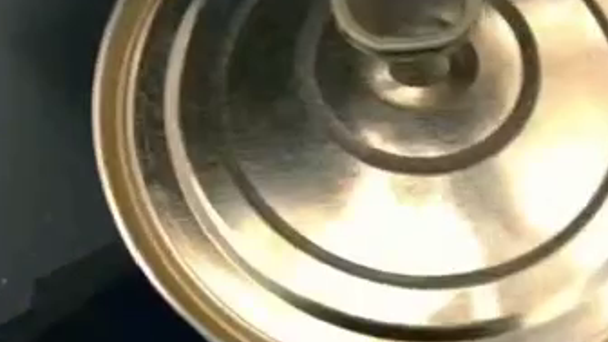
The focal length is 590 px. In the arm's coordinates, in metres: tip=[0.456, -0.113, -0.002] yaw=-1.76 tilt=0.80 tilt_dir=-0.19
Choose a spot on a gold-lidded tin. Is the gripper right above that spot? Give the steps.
Gold-lidded tin: at (429, 136)
Spot straight below the gripper: (414, 235)
Error right in the picture ≈ 0.000 m
Error up in the picture ≈ 0.002 m
Picture right, in the arm's axes = (cos(yaw), sin(yaw)) = (cos(-1.76), sin(-1.76)) = (-0.188, -0.982)
Picture up, in the arm's axes = (-sin(yaw), cos(yaw)) = (0.982, -0.188)
Move = error right * picture right + error up * picture up = 0.000 * (-0.188, -0.982) + 0.002 * (0.982, -0.188) = (0.002, 0.000) m
Goal = tip + move = (0.456, -0.113) + (0.002, 0.000) = (0.458, -0.113) m
Distance to move = sqrt(0.002^2 + 0.000^2) = 0.002 m
Lined up (within 0.02 m)? 0.002 < 0.02, so yes
